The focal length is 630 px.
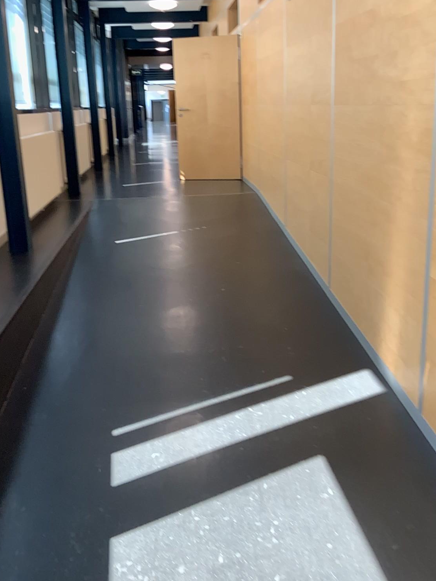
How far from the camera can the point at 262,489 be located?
264 cm

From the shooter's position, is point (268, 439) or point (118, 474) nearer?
point (118, 474)

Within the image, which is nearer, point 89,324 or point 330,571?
point 330,571

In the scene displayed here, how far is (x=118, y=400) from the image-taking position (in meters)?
3.28

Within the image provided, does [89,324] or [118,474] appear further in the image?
[89,324]

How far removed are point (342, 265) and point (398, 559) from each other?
218cm

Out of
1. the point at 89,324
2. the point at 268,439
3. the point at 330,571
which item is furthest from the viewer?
the point at 89,324

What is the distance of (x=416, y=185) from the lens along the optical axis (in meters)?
2.81

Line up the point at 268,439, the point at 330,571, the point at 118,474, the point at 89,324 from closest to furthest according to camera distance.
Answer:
the point at 330,571, the point at 118,474, the point at 268,439, the point at 89,324

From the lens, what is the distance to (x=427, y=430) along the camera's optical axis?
2.88 m

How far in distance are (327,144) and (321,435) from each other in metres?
2.13

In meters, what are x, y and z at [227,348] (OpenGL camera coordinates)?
(0.06, -0.35, -3.82)

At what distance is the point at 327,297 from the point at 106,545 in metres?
2.63

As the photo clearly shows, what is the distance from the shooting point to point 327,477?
106 inches

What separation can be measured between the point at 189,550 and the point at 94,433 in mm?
883

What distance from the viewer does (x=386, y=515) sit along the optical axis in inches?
97.0

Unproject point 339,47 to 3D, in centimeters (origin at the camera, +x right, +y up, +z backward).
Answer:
(76, 151, -384)

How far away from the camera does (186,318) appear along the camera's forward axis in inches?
167

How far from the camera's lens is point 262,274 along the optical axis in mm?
4999

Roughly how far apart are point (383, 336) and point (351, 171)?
3.46 ft

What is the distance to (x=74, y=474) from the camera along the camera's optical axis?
274cm

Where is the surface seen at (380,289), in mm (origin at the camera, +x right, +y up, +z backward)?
(870, 10, -3381)

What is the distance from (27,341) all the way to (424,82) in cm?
262
